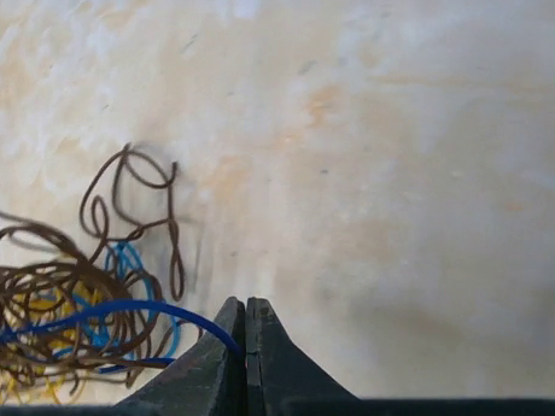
How far away does point 10,15 sit from the point where this was shot?
About 316 mm.
Please tell me the depth of point 233,332 as seen from the camera.
Maybe 109 mm.
Need the farther of point 145,262 and point 539,317 from the camera.
I think point 145,262.
is point 80,139 more distant from the lens than point 502,33
Yes.
Checking: how far is point 322,384 from my camera right now?
That's 84 mm.
Not the pixel distance, the real one: how far is point 539,317 from point 233,332?
Somewhere around 79 mm.
